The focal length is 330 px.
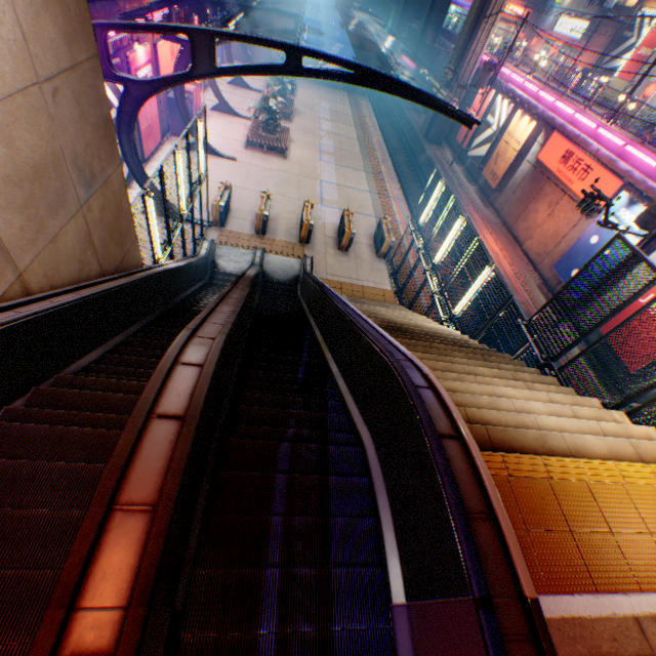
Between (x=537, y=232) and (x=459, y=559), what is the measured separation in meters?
22.6

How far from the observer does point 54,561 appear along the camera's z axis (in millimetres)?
2182

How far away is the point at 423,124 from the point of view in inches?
1260

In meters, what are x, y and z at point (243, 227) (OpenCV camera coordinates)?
(-4.00, -4.78, 15.53)

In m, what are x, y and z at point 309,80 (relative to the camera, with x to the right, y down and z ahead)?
(-2.05, -26.77, 35.47)

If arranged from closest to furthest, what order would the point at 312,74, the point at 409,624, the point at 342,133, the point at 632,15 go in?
the point at 409,624 < the point at 312,74 < the point at 342,133 < the point at 632,15

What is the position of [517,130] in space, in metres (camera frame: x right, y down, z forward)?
(12.56, -13.10, 21.78)

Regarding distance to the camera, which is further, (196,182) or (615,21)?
(615,21)

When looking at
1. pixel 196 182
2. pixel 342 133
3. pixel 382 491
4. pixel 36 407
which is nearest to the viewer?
pixel 382 491

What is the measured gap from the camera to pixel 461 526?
1904mm

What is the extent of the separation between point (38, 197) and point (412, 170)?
98.7 feet

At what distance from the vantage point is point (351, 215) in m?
15.9

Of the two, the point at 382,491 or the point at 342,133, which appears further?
the point at 342,133

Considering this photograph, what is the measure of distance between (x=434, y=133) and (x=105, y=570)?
3699 centimetres

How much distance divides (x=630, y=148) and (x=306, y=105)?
81.7 feet

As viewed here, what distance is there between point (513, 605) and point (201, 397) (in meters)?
2.16

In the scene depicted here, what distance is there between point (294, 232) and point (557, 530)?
15.3 metres

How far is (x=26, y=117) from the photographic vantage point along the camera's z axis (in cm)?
350

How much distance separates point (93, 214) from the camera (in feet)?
16.6

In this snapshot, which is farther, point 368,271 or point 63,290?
point 368,271

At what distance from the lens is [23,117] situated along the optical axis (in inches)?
136

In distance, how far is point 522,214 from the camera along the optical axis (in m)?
21.2

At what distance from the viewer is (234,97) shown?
26656 millimetres
